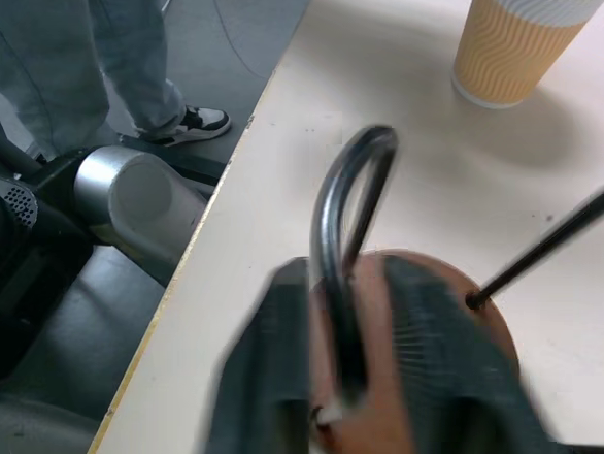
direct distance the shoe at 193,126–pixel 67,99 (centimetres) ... 35.9
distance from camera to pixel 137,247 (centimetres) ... 38.9
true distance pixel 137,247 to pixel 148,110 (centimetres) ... 67.7
